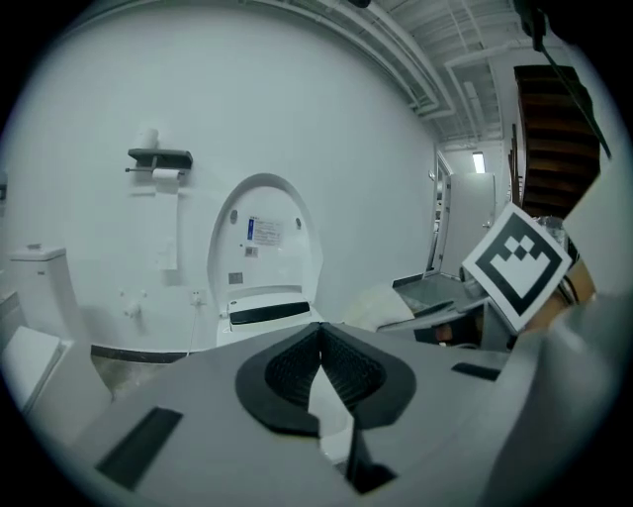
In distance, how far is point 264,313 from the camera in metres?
0.474

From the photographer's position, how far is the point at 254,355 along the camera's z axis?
0.209 feet

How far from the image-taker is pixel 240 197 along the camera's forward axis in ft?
1.635

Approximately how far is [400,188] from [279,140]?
1177mm

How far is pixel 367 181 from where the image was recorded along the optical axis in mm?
1027

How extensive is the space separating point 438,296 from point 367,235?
3.812ft

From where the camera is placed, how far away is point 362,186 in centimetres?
101.0

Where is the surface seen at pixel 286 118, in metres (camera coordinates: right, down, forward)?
(-0.168, -0.741, 0.648)

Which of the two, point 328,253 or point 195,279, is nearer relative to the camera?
point 195,279

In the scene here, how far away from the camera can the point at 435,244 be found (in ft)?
8.346

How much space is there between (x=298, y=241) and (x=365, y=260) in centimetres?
71.4

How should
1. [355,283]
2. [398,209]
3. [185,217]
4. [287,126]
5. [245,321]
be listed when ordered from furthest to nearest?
[398,209] > [355,283] > [287,126] > [185,217] > [245,321]

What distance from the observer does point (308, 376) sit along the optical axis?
0.086 metres

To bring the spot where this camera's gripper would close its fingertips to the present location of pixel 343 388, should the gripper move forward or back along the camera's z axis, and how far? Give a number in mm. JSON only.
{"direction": "back", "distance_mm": 33}

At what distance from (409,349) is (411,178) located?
73.49 inches

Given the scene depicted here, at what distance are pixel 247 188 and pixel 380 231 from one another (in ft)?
3.463

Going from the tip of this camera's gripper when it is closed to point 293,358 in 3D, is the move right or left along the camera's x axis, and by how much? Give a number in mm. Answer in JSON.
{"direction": "left", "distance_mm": 21}

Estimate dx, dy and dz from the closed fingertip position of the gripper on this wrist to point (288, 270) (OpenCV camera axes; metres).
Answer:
(-0.126, 0.021, 0.496)

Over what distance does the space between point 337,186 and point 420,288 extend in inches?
61.03

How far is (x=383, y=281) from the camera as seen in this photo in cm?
136.2

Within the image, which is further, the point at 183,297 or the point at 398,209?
the point at 398,209

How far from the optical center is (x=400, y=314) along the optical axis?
0.150 meters

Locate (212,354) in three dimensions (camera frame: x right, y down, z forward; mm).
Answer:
(-56, 54, 60)

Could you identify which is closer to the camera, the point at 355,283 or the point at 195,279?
the point at 195,279

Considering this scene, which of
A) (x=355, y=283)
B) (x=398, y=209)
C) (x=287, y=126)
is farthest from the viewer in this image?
(x=398, y=209)

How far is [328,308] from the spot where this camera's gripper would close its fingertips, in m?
1.006

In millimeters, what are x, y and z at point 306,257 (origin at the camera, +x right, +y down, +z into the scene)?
(-47, 23, 649)
